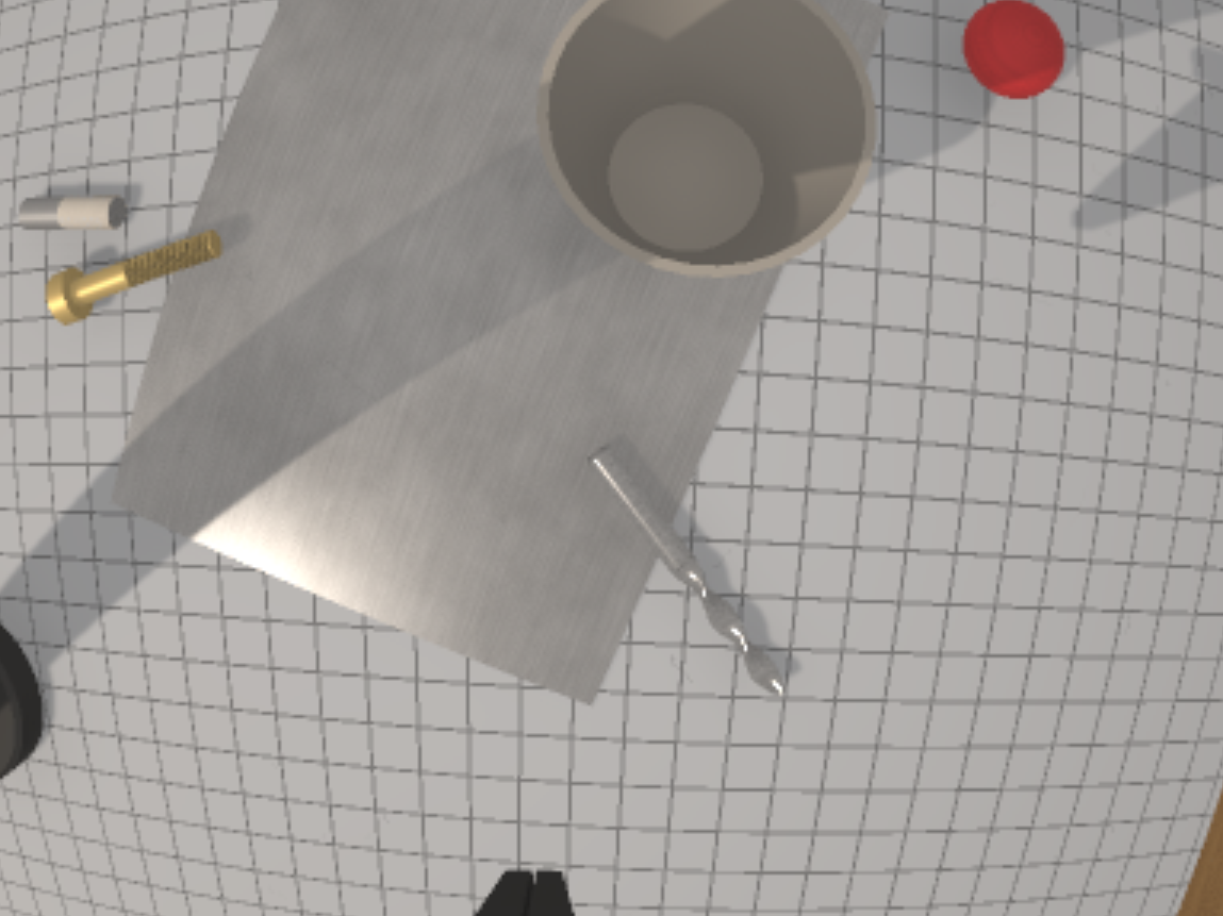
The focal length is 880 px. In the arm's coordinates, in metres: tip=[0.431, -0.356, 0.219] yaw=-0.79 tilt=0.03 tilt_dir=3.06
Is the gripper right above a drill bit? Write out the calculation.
Drill bit: pixel (681, 563)
Where the gripper would land: (595, 528)
Error right in the picture ≈ 0.033 m
Error up in the picture ≈ -0.010 m
Picture right, in the arm's axes = (cos(yaw), sin(yaw)) = (cos(-0.79), sin(-0.79)) = (0.704, -0.710)
Picture up, in the arm's axes = (-sin(yaw), cos(yaw)) = (0.710, 0.704)
Move = error right × picture right + error up × picture up = 0.033 × (0.704, -0.710) + (-0.010) × (0.710, 0.704) = (0.016, -0.030) m
Goal = tip + move = (0.431, -0.356) + (0.016, -0.030) = (0.447, -0.386) m
Distance to move = √(0.016² + (-0.030)²) = 0.034 m
Lined up (within 0.02 m)? 0.034 ≥ 0.02, so no
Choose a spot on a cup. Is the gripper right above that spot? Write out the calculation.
Cup: pixel (707, 119)
Where the gripper would land: (595, 528)
Error right in the picture ≈ 0.042 m
Error up in the picture ≈ 0.156 m
Picture right, in the arm's axes = (cos(yaw), sin(yaw)) = (cos(-0.79), sin(-0.79)) = (0.704, -0.710)
Picture up, in the arm's axes = (-sin(yaw), cos(yaw)) = (0.710, 0.704)
Move = error right × picture right + error up × picture up = 0.042 × (0.704, -0.710) + 0.156 × (0.710, 0.704) = (0.140, 0.080) m
Goal = tip + move = (0.431, -0.356) + (0.140, 0.080) = (0.571, -0.276) m
Distance to move = √(0.140² + 0.080²) = 0.161 m
Lined up (within 0.02 m)? 0.161 ≥ 0.02, so no
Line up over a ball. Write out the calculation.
Ball: pixel (1013, 49)
Where the gripper would land: (595, 528)
Error right in the picture ≈ 0.150 m
Error up in the picture ≈ 0.185 m
Picture right, in the arm's axes = (cos(yaw), sin(yaw)) = (cos(-0.79), sin(-0.79)) = (0.704, -0.710)
Picture up, in the arm's axes = (-sin(yaw), cos(yaw)) = (0.710, 0.704)
Move = error right × picture right + error up × picture up = 0.150 × (0.704, -0.710) + 0.185 × (0.710, 0.704) = (0.237, 0.024) m
Goal = tip + move = (0.431, -0.356) + (0.237, 0.024) = (0.668, -0.332) m
Distance to move = √(0.237² + 0.024²) = 0.238 m
Lined up to begin with (within 0.02 m)? 0.238 ≥ 0.02, so no
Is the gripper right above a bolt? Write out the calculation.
Bolt: pixel (151, 266)
Where the gripper would land: (595, 528)
Error right in the picture ≈ -0.172 m
Error up in the picture ≈ 0.108 m
Picture right, in the arm's axes = (cos(yaw), sin(yaw)) = (cos(-0.79), sin(-0.79)) = (0.704, -0.710)
Picture up, in the arm's axes = (-sin(yaw), cos(yaw)) = (0.710, 0.704)
Move = error right × picture right + error up × picture up = -0.172 × (0.704, -0.710) + 0.108 × (0.710, 0.704) = (-0.044, 0.198) m
Goal = tip + move = (0.431, -0.356) + (-0.044, 0.198) = (0.387, -0.158) m
Distance to move = √((-0.044)² + 0.198²) = 0.203 m
Lined up (within 0.02 m)? 0.203 ≥ 0.02, so no
